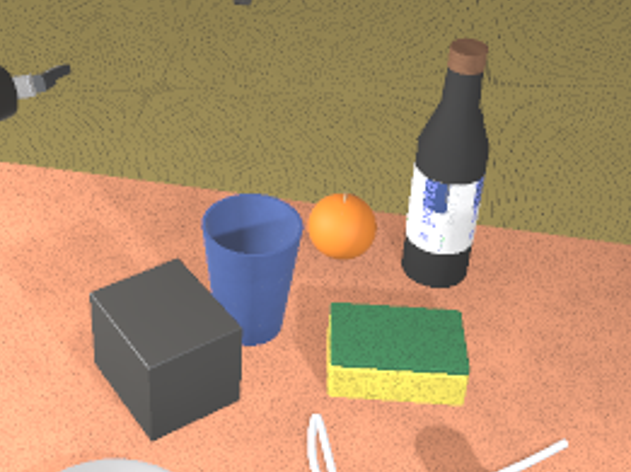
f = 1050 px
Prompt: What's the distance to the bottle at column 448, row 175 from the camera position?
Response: 0.901 m

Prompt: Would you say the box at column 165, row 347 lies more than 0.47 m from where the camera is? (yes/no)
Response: Yes

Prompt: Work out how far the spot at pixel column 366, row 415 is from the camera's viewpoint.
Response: 0.856 m

